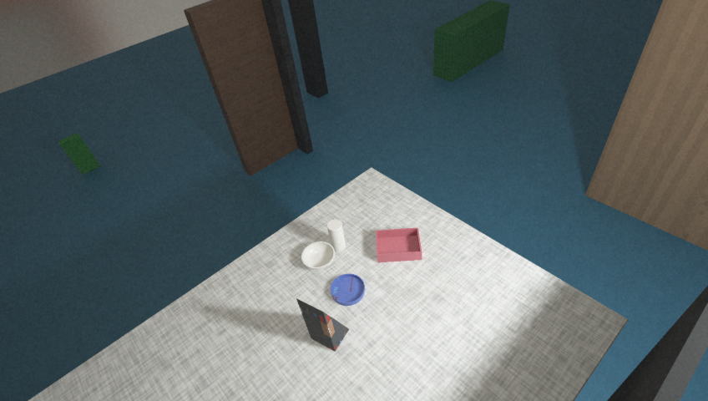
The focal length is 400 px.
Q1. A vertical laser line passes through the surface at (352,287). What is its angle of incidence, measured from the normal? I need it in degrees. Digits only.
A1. 0

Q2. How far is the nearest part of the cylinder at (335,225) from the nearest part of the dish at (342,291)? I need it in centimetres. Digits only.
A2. 7.7

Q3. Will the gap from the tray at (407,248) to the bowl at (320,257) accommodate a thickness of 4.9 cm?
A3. yes

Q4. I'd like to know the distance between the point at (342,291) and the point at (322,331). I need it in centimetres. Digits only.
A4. 14.6

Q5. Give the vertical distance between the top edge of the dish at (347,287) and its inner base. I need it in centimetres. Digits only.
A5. 0.9

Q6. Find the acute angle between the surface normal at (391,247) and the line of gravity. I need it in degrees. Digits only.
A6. 0

